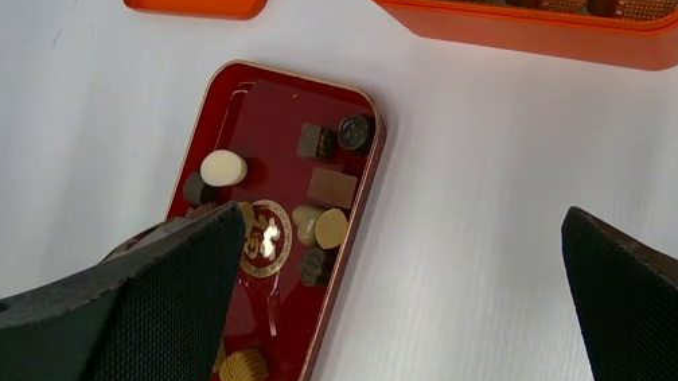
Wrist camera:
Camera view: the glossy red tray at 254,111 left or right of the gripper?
left
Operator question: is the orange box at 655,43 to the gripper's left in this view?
no
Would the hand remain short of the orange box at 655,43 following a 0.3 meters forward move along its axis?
no
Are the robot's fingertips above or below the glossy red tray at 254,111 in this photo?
below
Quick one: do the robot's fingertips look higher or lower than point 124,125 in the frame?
lower
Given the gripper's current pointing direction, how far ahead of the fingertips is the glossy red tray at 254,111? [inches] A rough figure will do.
about 8 inches
